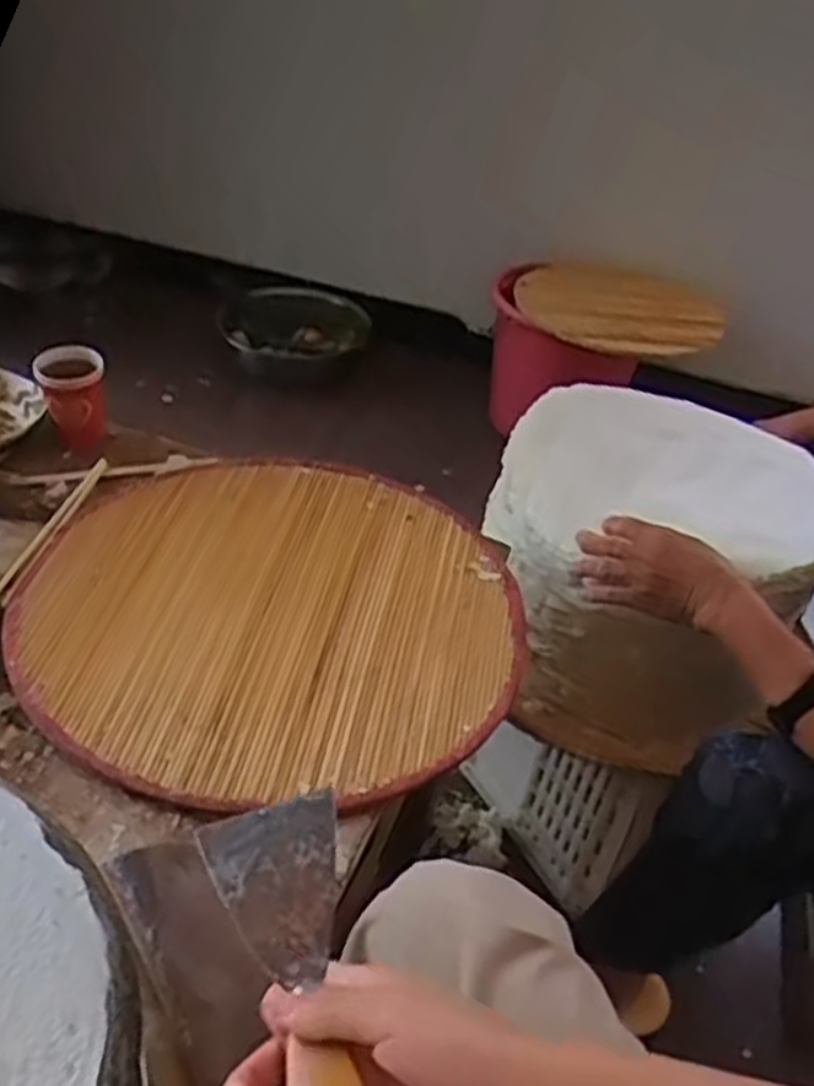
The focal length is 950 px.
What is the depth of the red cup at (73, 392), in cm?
101.6
